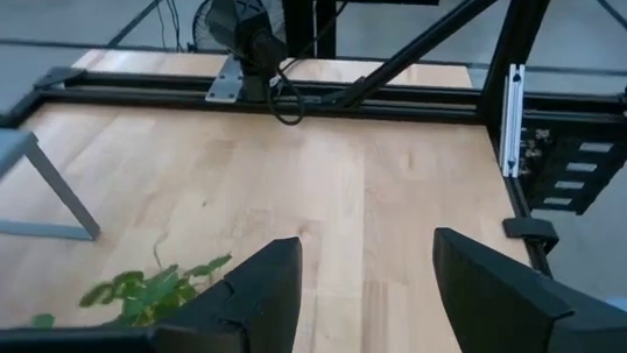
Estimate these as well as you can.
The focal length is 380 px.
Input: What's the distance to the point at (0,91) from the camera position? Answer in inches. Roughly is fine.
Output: The depth is 85 inches.
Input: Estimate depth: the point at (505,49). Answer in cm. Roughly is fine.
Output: Looks like 50 centimetres.
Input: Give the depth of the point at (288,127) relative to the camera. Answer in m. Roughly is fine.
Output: The point at (288,127) sits about 0.59 metres away.
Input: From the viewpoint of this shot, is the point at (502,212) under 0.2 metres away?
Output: nope
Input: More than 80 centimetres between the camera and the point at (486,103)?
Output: nope
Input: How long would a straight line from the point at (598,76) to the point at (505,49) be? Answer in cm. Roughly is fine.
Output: Best guess: 239 centimetres.
